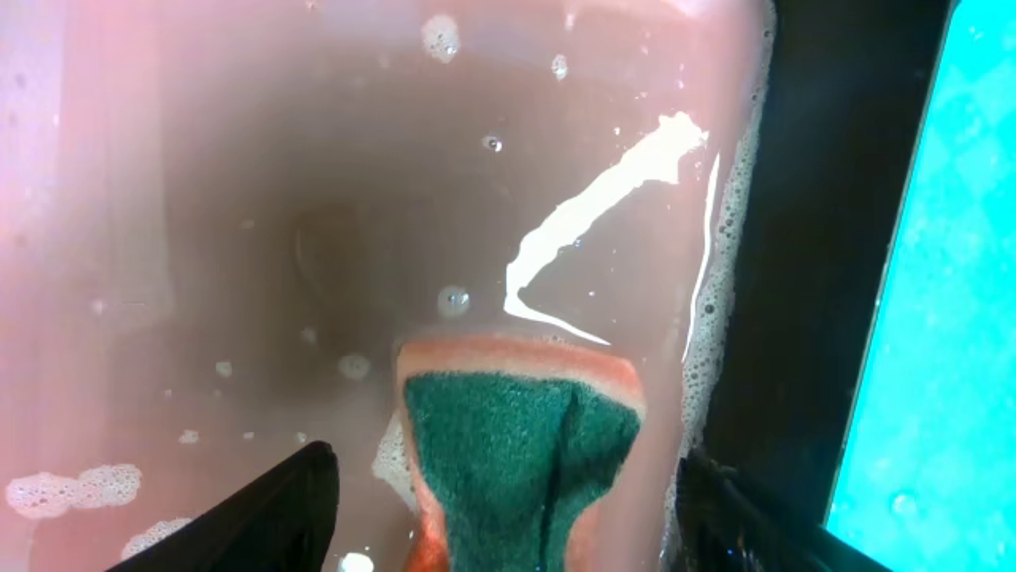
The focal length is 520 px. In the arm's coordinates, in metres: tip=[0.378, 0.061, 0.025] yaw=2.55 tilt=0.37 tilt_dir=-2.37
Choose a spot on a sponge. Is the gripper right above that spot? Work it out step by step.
Sponge: at (519, 407)
Going straight down, the gripper lands at: (504, 470)
Gap right in the picture: about 0.003 m
Gap up in the picture: about 0.012 m
Picture right, in the arm's axes = (cos(yaw), sin(yaw)) = (cos(2.55), sin(2.55)) = (-0.830, 0.558)
Picture up, in the arm's axes = (-sin(yaw), cos(yaw)) = (-0.558, -0.830)
Move = gap right * picture right + gap up * picture up = 0.003 * (-0.830, 0.558) + 0.012 * (-0.558, -0.830) = (-0.009, -0.008) m
Goal = tip + move = (0.378, 0.061) + (-0.009, -0.008) = (0.369, 0.053) m
Distance to move = sqrt((-0.009)^2 + (-0.008)^2) = 0.012 m
Lined up (within 0.02 m)? 0.012 < 0.02, so yes
